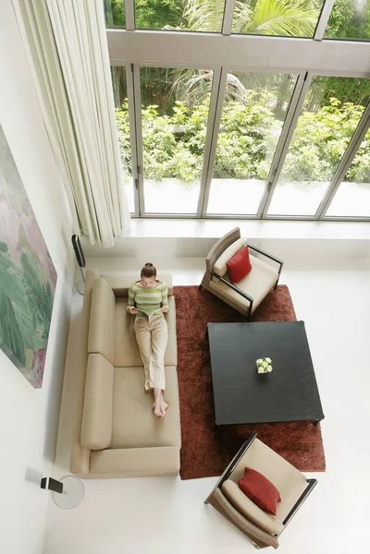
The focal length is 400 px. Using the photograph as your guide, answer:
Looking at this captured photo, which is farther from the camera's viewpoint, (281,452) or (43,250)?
(281,452)

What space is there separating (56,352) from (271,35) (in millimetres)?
3553

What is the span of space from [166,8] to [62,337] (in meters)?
3.21

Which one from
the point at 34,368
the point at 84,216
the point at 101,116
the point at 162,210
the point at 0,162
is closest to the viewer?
the point at 0,162

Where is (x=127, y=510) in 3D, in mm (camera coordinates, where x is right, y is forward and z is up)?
(-525, 3604, -2121)

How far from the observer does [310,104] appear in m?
4.07

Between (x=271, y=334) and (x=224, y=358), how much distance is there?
23.7 inches

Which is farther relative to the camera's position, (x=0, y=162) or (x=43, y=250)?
(x=43, y=250)

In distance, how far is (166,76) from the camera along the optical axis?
3.78m

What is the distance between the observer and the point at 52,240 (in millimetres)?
3791

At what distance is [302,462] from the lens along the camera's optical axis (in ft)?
12.8

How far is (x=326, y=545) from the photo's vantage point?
3559 millimetres

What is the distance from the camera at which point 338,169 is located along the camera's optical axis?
188 inches

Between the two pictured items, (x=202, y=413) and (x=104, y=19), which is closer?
(x=104, y=19)

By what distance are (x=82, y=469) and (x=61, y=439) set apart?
0.79 meters

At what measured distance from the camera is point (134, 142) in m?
4.32

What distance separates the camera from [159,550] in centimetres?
344

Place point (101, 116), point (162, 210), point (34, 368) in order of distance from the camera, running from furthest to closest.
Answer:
point (162, 210)
point (101, 116)
point (34, 368)

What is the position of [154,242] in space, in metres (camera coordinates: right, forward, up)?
(-0.39, 5.03, 0.44)

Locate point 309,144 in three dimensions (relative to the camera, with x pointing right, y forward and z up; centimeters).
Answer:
(141, 449, 150)

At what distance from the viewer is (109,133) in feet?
12.4

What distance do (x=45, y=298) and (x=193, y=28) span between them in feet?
8.74

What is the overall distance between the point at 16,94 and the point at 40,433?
8.87 ft
